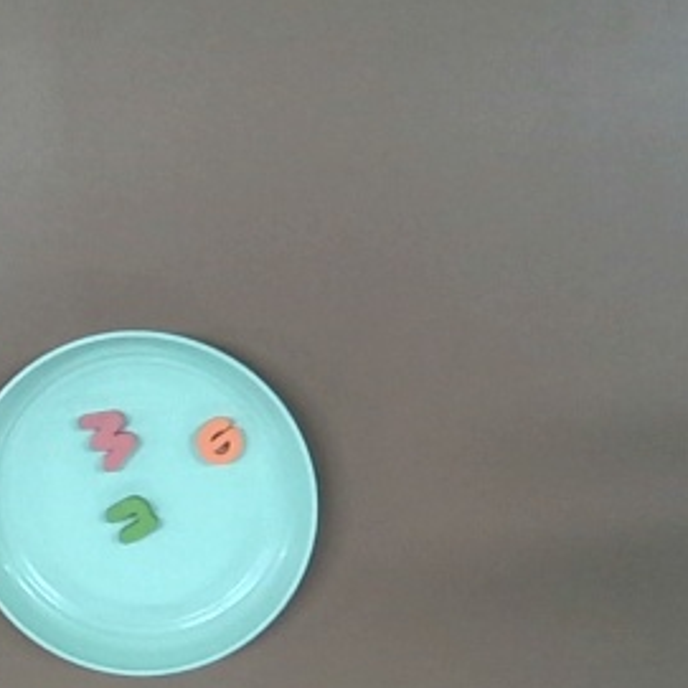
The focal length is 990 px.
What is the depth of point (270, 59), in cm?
52.1
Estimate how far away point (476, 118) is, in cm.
52.3
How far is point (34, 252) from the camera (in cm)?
54.5
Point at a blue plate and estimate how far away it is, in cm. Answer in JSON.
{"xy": [107, 592], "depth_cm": 57.7}
